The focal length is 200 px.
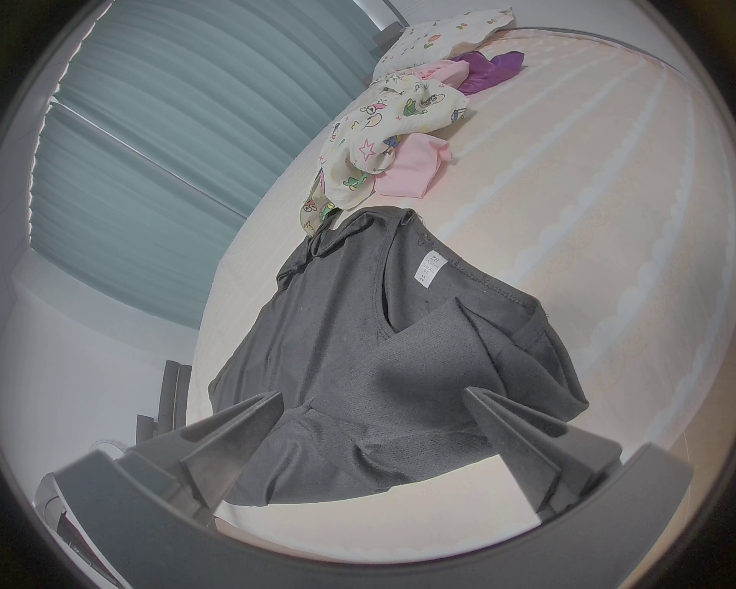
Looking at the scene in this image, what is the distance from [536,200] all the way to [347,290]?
210mm

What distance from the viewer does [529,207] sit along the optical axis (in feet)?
0.438

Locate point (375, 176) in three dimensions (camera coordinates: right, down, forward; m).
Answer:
(0.011, -0.176, 0.267)

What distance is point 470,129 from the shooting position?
0.209m

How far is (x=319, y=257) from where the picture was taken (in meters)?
0.285

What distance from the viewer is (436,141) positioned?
18.0cm

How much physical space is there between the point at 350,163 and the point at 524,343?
285 millimetres

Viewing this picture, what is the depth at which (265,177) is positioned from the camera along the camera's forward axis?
1238 millimetres

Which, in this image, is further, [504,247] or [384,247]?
[384,247]

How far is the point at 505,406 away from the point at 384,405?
0.079 metres

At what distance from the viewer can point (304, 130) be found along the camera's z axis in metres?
1.099

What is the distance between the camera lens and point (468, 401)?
84 mm

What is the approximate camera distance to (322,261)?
0.274 meters

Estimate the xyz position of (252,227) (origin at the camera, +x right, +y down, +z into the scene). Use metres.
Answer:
(-0.548, -0.320, 0.834)

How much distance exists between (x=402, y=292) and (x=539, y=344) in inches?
4.59

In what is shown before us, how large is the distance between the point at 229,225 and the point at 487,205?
1.819 meters

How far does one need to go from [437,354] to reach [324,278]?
0.585ft

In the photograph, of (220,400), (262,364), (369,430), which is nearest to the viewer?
(369,430)

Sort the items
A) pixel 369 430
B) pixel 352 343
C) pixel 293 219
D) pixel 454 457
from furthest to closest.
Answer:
pixel 293 219 → pixel 352 343 → pixel 369 430 → pixel 454 457

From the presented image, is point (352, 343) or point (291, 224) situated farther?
point (291, 224)

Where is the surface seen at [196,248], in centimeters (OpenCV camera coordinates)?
(-152.0, -41.6, 139.8)

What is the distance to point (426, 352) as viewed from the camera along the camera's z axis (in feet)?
0.420

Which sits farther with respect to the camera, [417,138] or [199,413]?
[199,413]
